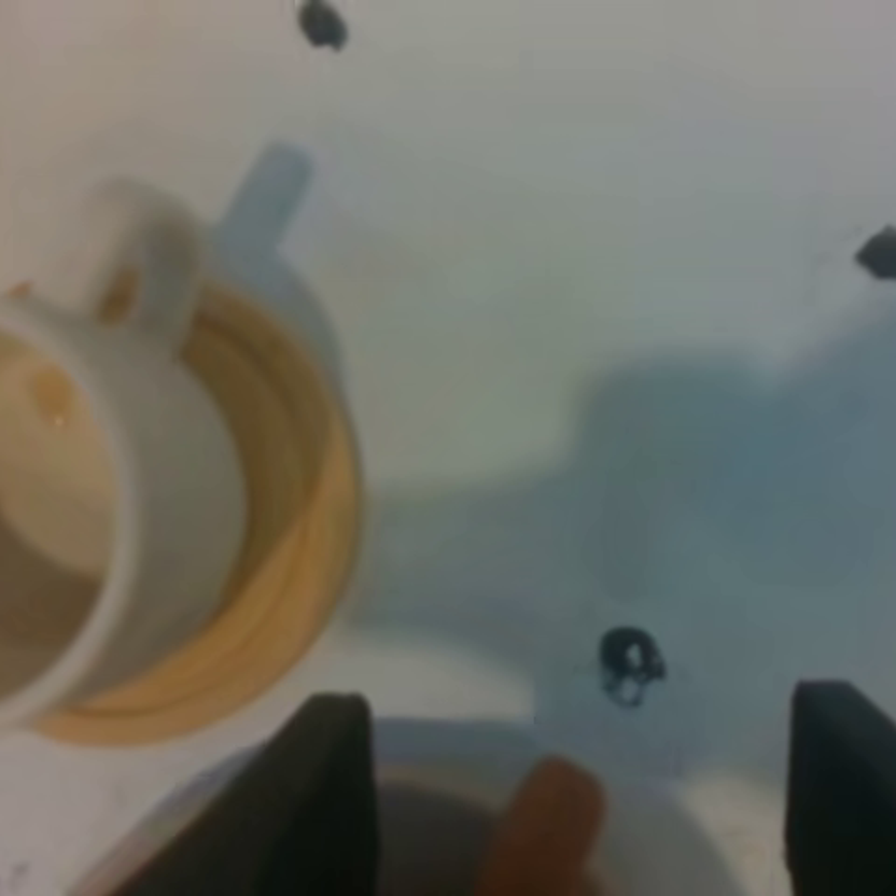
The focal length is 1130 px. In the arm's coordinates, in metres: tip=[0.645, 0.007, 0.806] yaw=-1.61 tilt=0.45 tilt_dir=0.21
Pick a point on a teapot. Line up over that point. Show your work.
Teapot: pixel (553, 827)
Where the gripper would land: (580, 665)
Error right in the image ≈ -0.003 m
Error up in the image ≈ -0.022 m
Image right, in the arm's axes = (cos(yaw), sin(yaw)) = (cos(-1.61), sin(-1.61)) = (-0.039, -0.999)
Image up, in the arm's axes = (-sin(yaw), cos(yaw)) = (0.999, -0.039)
Move = error right × image right + error up × image up = -0.003 × (-0.039, -0.999) + (-0.022) × (0.999, -0.039) = (-0.022, 0.004) m
Goal = tip + move = (0.645, 0.007) + (-0.022, 0.004) = (0.623, 0.011) m
Length of the move = √((-0.022)² + 0.004²) = 0.022 m
Already lined up (within 0.02 m)? 0.022 ≥ 0.02, so no
